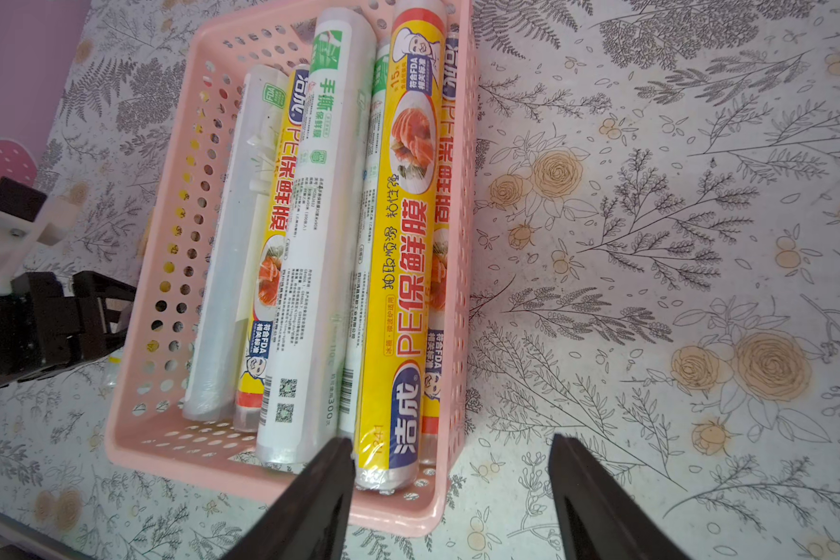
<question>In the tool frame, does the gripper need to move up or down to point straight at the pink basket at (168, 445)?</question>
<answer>down</answer>
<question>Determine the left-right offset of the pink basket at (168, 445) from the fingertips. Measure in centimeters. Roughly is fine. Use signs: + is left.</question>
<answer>21</answer>
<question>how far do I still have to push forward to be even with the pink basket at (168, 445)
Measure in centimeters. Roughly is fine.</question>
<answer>9</answer>
